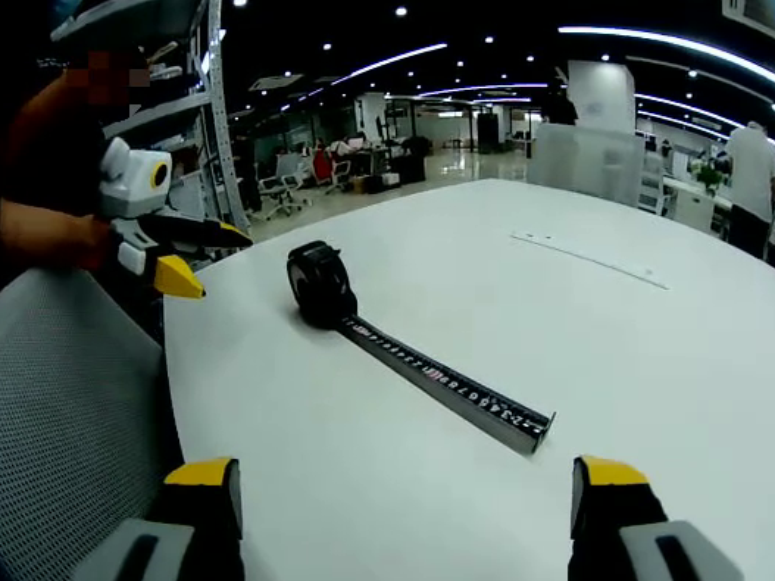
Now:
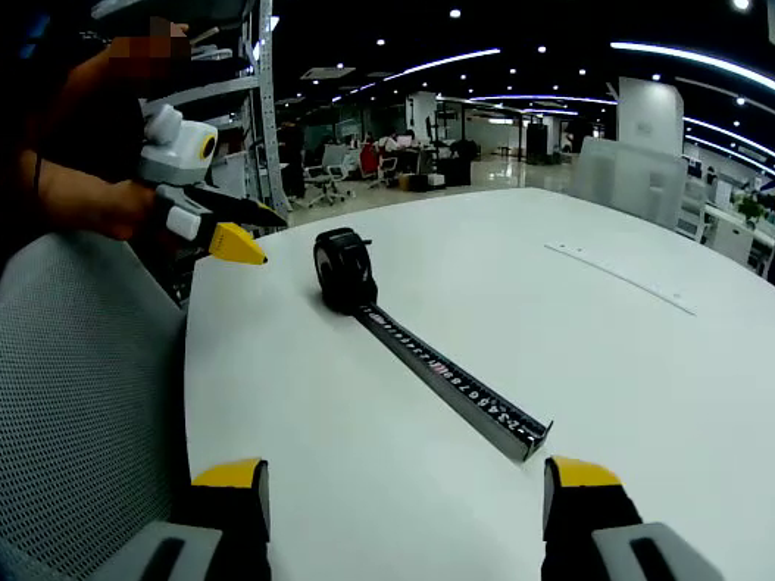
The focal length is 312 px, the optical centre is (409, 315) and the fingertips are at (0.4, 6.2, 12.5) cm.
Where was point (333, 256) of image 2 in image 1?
[309, 272]
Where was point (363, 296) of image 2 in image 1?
[344, 309]
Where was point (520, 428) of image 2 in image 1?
[524, 422]
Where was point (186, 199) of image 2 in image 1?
[136, 232]
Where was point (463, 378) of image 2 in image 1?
[460, 381]
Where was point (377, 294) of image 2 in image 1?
[357, 306]
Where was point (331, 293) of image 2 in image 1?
[309, 308]
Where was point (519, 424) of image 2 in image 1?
[523, 419]
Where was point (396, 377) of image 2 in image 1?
[387, 385]
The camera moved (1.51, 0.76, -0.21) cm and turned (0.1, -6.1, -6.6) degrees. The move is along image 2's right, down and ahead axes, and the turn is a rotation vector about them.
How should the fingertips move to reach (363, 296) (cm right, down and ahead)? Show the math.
Same point in image 1: (344, 309)
Lens distortion: too large to triangulate
Estimated depth ≈ 33.6 cm
Right of the camera = (x − centre x) × depth / focal length = (363 − 409) × 33.6 / 312 = -5.0 cm
Down from the camera = (y − centre y) × depth / focal length = (296 − 315) × 33.6 / 312 = -2.0 cm
Offset = (right, down, depth) − fingertips = (-5.0, -2.0, 33.6) − (0.4, 6.2, 12.5) = (-5.4, -8.2, 21.1) cm
Is that point where the fingertips would close? no
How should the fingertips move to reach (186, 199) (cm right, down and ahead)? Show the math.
Same point in image 1: (136, 232)
Lens distortion: too large to triangulate
Estimated depth ≈ 20.6 cm
Right of the camera ≈ -19.4 cm
Down from the camera ≈ -10.2 cm
Offset = (right, down, depth) − fingertips = (-19.4, -10.2, 20.6) − (0.4, 6.2, 12.5) = (-19.8, -16.4, 8.1) cm
Is that point where the fingertips would close? no
